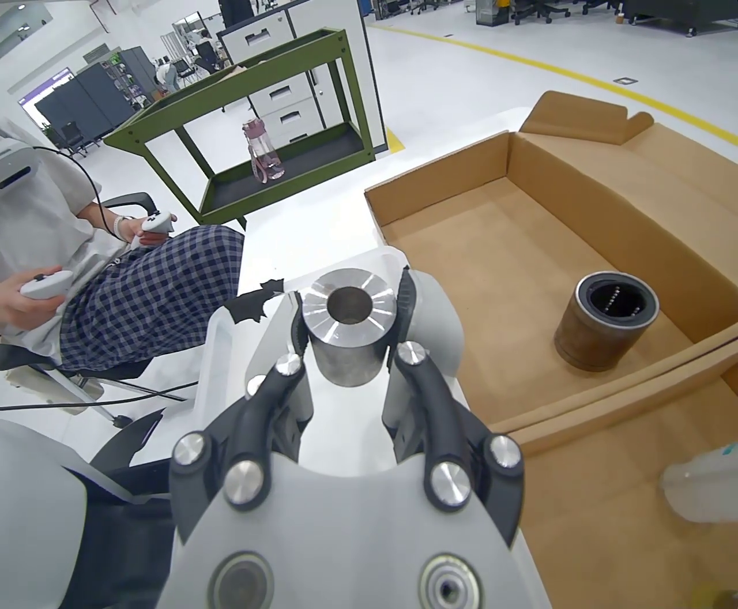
Q: how far away is the round bore at x=347, y=331 from the camera in this shot
Options: 49 centimetres | 11 centimetres | 5 centimetres | 23 centimetres
A: 11 centimetres
Q: Estimate the distance from the camera to the spot at pixel x=242, y=448.
Options: 6 centimetres | 14 centimetres | 29 centimetres
A: 6 centimetres
Q: what is distance of the spot at pixel x=178, y=473 to the camera
Options: 12 centimetres | 3 centimetres | 6 centimetres | 23 centimetres
A: 6 centimetres
